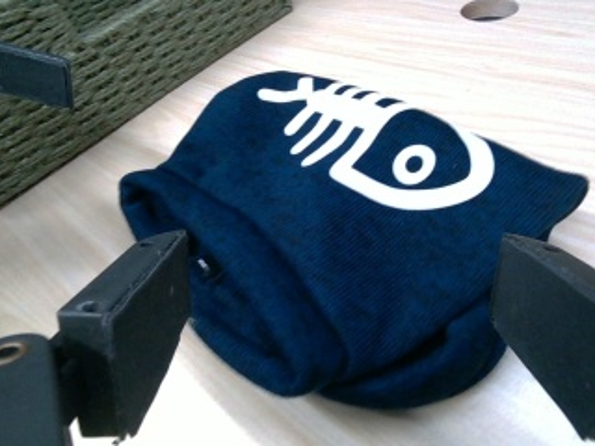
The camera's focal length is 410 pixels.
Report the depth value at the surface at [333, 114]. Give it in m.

approximately 0.24m

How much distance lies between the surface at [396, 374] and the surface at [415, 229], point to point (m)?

approximately 0.06m

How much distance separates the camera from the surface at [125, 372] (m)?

approximately 0.07m

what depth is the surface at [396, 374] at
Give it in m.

approximately 0.15m

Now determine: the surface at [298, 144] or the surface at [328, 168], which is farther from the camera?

the surface at [298, 144]

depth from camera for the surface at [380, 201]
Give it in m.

approximately 0.19m

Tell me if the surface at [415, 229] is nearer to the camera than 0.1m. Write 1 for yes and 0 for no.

0

